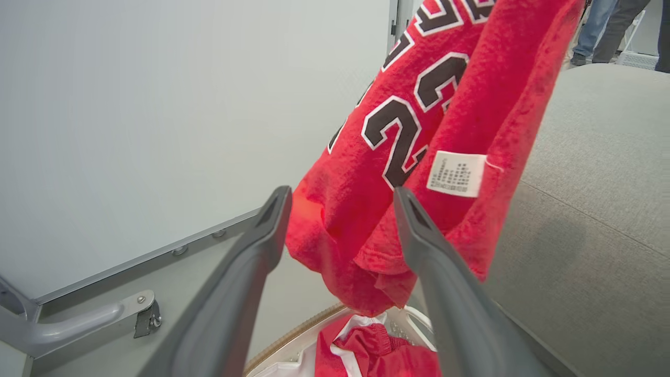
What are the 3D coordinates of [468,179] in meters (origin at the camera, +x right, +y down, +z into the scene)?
(0.074, 0.001, 0.141)

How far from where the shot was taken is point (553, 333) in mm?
352

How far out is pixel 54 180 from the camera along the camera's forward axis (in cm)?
41.5

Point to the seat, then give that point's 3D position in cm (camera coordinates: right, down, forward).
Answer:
(591, 173), at (35.2, -0.7, 33.4)

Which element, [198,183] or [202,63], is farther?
[198,183]

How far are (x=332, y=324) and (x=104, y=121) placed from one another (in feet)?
1.686

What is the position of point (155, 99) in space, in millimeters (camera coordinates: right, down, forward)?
(-331, -144, 453)

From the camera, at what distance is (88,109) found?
0.402 m

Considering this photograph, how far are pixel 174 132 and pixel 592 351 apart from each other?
758 mm

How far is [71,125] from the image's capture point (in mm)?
398

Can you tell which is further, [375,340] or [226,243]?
[226,243]

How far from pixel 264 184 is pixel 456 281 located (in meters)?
0.648

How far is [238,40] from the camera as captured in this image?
0.487 meters

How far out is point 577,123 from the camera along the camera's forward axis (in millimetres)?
421

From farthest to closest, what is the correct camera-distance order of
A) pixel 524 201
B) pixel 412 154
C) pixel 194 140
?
pixel 194 140 → pixel 524 201 → pixel 412 154

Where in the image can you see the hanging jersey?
(450, 104)

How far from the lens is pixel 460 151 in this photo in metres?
0.142

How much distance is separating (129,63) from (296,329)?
507mm

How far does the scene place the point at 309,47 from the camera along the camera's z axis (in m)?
0.574
